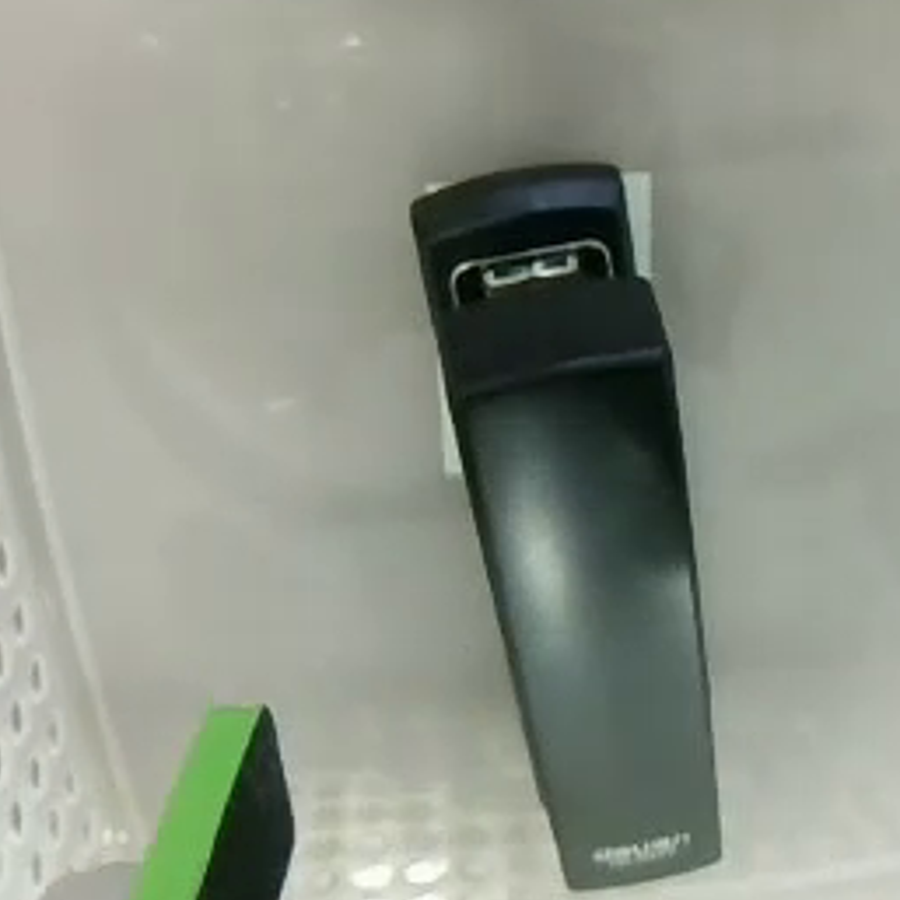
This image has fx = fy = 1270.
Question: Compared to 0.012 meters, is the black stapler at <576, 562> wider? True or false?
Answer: true

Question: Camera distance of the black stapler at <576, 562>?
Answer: It's 17.0 centimeters away.

